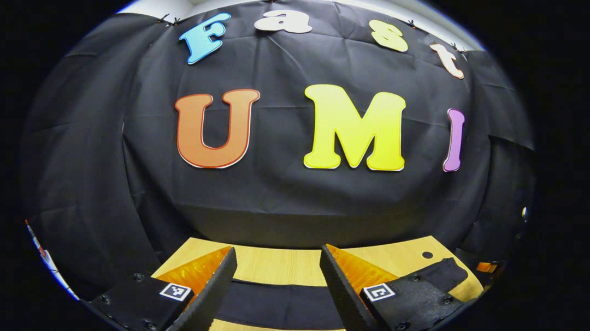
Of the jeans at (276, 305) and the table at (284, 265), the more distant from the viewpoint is the table.
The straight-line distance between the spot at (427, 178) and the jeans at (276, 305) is 63.6 cm.
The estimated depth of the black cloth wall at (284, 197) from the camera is 51.1 cm.
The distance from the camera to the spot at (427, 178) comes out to 48.3 cm.
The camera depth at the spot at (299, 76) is 47.5 cm.
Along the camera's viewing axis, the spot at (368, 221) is 54.5 cm out.
